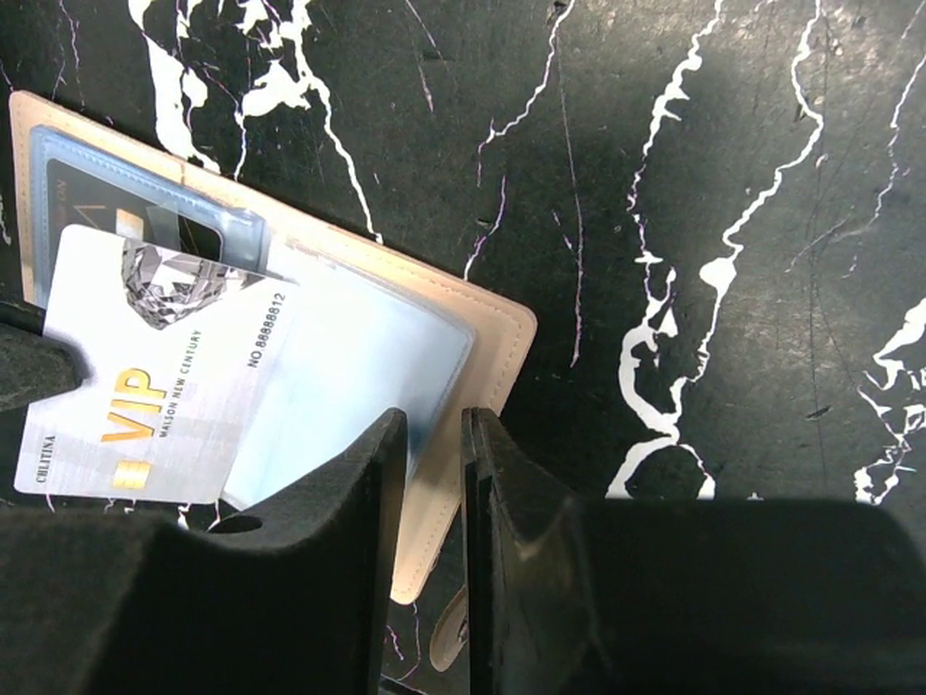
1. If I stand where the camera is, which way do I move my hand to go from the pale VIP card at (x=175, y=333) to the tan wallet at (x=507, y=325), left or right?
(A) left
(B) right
B
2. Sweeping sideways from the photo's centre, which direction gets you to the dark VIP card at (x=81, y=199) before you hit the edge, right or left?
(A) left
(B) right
A
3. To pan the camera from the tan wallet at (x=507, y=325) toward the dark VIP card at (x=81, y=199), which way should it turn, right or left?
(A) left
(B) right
A
